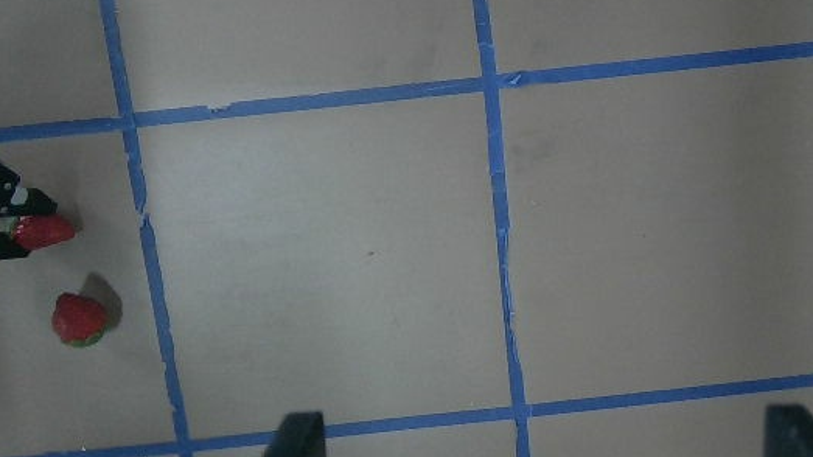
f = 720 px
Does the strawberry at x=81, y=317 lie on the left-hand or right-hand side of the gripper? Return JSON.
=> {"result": "left"}
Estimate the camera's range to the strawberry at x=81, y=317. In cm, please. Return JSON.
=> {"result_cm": 47.8}
